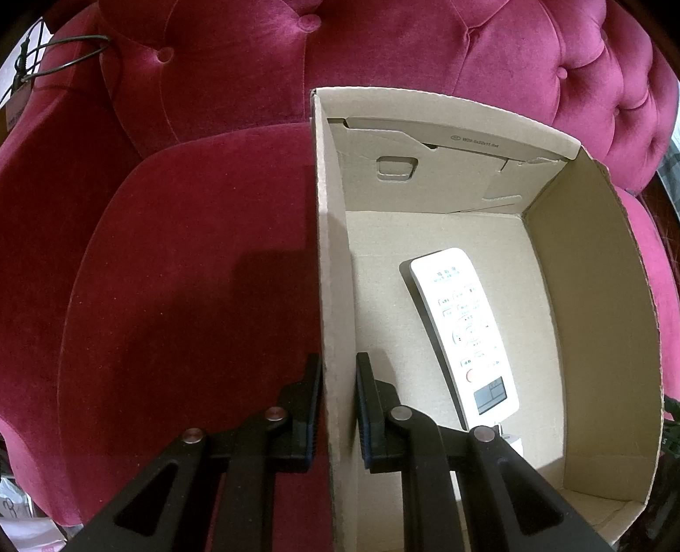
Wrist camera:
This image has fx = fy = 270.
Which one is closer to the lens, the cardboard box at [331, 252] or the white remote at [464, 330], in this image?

The cardboard box.

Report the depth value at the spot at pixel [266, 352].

Approx. 18.0 cm.

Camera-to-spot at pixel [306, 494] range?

Approx. 13.5 cm.

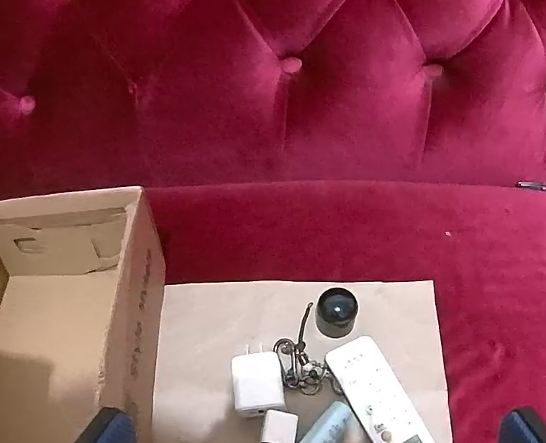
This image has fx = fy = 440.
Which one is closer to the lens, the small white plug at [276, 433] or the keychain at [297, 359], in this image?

The small white plug.

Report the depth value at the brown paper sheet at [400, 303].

Approx. 42.5 cm.

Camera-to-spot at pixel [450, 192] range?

Approx. 55.6 cm.

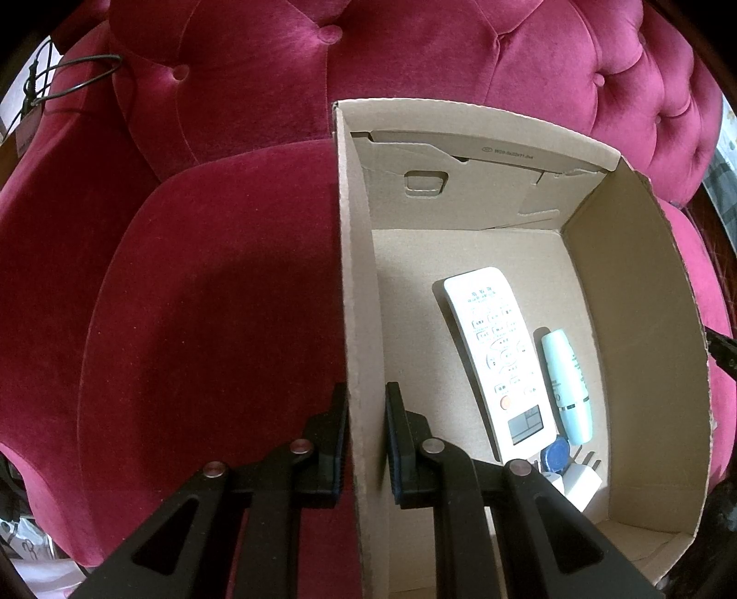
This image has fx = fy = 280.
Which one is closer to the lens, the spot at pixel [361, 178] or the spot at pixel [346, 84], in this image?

The spot at pixel [361, 178].

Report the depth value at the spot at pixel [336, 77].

Approx. 22.4 cm.

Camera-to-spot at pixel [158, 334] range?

Approx. 19.7 cm.

